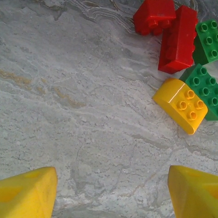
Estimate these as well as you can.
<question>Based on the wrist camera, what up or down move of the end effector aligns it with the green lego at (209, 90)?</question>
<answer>Up: 0.2 inches</answer>
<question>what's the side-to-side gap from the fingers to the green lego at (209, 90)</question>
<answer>Right: 4.3 inches</answer>
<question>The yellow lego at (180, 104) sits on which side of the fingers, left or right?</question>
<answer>Right</answer>
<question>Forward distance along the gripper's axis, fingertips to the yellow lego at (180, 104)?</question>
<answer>3.9 inches</answer>
